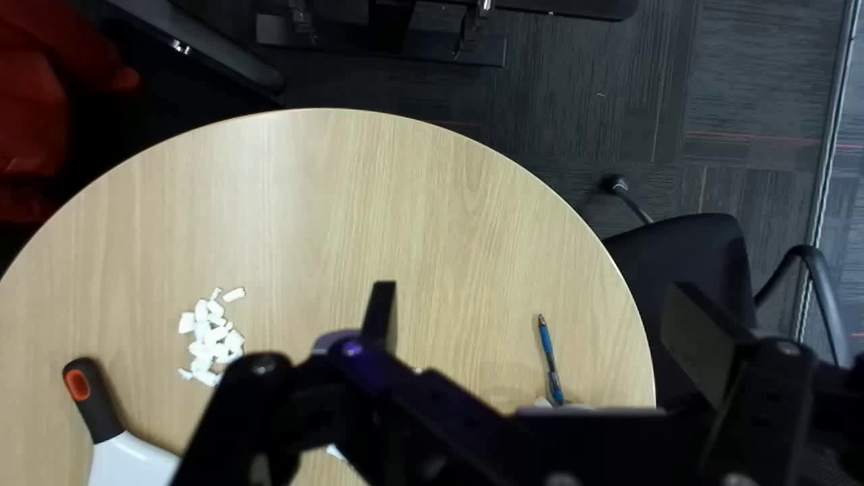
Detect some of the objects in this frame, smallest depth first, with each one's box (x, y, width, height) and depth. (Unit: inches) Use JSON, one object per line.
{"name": "white dustpan", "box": [63, 358, 116, 128], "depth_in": 23.8}
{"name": "small white piece", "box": [178, 312, 16, 22], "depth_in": 24.0}
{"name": "small white piece", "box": [194, 321, 17, 21], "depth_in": 24.1}
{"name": "small white piece", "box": [205, 326, 25, 23], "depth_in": 24.3}
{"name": "small white piece", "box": [190, 355, 23, 18], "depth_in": 24.4}
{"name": "small white piece", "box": [224, 329, 21, 23], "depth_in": 24.5}
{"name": "red jacket", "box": [0, 0, 140, 222], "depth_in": 24.9}
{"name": "blue pen", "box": [538, 315, 26, 91], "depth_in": 27.6}
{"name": "black chair", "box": [603, 176, 250, 230], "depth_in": 42.4}

